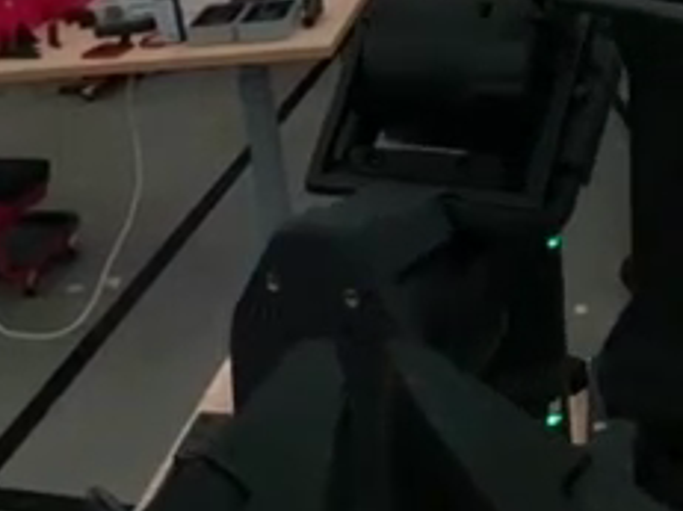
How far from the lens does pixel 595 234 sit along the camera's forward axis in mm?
2690

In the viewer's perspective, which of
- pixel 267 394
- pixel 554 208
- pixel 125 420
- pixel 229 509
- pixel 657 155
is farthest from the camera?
pixel 125 420

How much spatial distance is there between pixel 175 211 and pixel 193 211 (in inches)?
2.60

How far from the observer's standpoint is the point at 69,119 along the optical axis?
415.2cm

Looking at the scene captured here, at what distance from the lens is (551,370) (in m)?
0.309

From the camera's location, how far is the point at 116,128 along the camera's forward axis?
398.3 cm

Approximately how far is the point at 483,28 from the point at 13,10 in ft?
7.848

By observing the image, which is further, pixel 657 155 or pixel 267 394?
pixel 657 155

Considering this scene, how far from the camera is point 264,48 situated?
82.43 inches

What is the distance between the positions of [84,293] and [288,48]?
1123mm

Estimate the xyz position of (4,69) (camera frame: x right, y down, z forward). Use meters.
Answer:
(-0.800, -0.441, 2.210)

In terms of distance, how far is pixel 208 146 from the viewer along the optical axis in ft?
12.164

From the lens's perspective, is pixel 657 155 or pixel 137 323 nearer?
pixel 657 155

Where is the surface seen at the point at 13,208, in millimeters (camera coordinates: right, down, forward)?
(-979, -142, 2793)

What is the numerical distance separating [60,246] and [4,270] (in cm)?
20.6

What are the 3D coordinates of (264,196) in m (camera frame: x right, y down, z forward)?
(-0.223, -0.169, 2.706)

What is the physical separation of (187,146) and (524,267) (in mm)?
3533

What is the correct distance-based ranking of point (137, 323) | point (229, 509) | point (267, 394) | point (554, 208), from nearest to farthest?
point (229, 509) → point (267, 394) → point (554, 208) → point (137, 323)

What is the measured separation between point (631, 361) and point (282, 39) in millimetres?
1650

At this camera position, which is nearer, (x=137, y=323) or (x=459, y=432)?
(x=459, y=432)

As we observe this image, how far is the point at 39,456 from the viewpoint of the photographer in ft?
7.136

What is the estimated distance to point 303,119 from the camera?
154.38 inches

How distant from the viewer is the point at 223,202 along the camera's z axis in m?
3.257
